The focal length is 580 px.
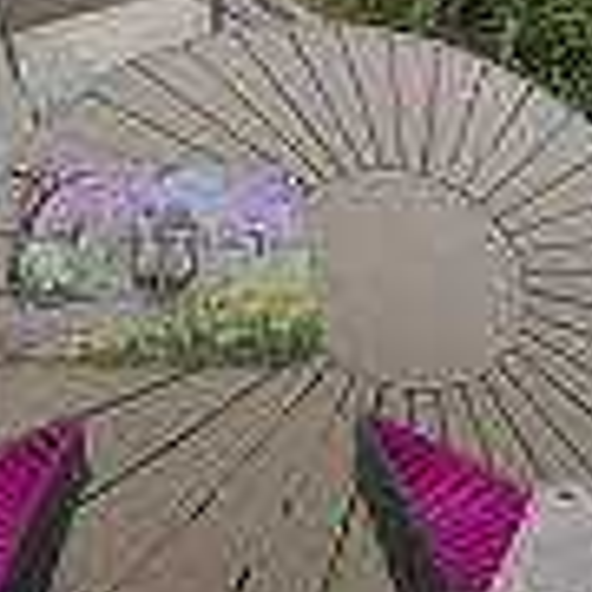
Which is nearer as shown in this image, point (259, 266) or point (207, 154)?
point (259, 266)

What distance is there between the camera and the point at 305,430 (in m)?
0.441

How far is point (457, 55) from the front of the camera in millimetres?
768

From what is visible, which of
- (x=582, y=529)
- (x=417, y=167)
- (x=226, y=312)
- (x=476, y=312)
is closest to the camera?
(x=582, y=529)

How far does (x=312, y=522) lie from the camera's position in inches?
15.81

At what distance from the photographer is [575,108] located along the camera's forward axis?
5.459 feet

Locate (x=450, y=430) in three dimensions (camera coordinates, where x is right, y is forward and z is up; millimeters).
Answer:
(129, 458, -114)

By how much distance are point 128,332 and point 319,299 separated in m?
0.167

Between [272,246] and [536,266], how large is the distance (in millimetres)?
278

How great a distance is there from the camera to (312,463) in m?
0.430

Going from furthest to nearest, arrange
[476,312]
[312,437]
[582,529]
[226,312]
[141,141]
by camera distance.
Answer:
[141,141] > [476,312] > [226,312] > [312,437] > [582,529]

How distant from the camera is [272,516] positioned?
400 mm

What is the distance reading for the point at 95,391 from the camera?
0.426 metres

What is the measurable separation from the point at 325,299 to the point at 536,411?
219 mm

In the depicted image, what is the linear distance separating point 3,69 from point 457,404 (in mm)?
855

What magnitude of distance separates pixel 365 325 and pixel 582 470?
24.4cm

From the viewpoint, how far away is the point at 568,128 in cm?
71.5

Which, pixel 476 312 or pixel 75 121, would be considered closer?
pixel 476 312

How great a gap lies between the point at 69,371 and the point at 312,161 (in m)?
0.333

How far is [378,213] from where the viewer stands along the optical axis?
57.5 cm

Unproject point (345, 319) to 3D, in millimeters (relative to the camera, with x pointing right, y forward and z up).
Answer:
(43, 502, -21)

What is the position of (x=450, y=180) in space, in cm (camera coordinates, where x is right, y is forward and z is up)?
(17.4, 61.7, 12.3)

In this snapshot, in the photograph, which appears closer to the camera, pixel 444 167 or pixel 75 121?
pixel 75 121
